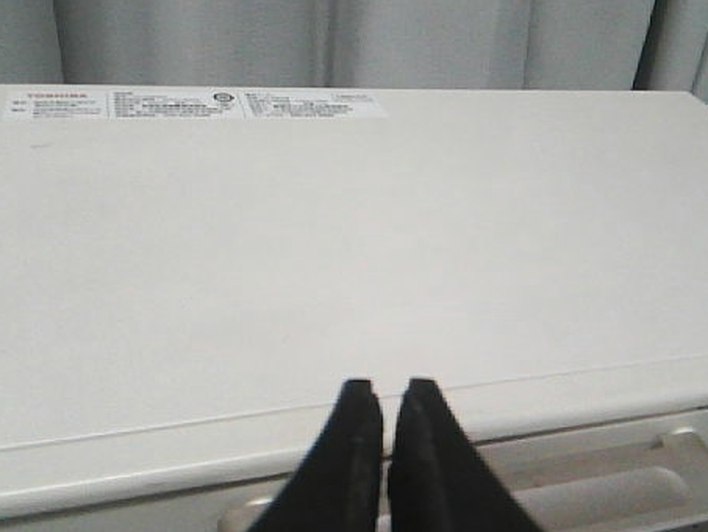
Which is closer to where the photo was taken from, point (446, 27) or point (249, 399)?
Point (249, 399)
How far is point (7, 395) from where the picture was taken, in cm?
18.8cm
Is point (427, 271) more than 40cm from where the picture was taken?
No
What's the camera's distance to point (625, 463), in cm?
21.5cm
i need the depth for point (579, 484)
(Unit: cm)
20.4cm
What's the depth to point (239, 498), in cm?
18.6cm
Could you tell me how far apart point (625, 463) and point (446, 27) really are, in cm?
32.1cm
